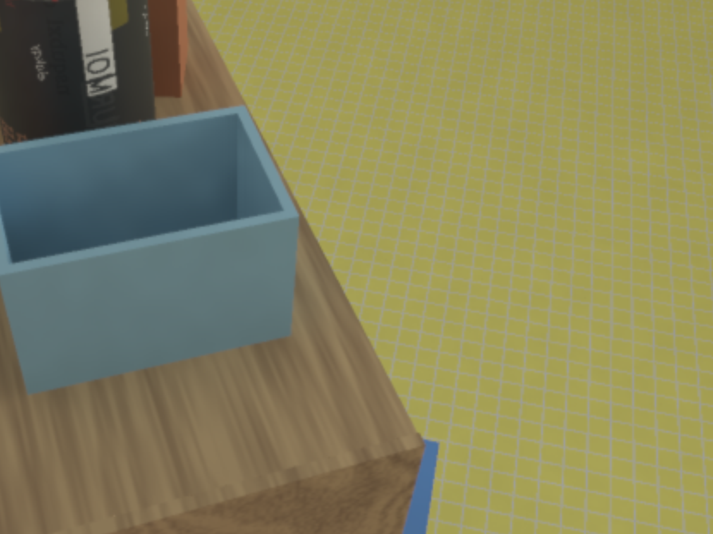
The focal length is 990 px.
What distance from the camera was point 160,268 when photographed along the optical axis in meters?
0.37

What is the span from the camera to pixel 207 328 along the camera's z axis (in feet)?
1.31

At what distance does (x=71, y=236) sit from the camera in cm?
42.8

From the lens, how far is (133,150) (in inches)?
16.07

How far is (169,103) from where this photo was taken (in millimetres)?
529

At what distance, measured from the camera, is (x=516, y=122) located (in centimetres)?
290.9
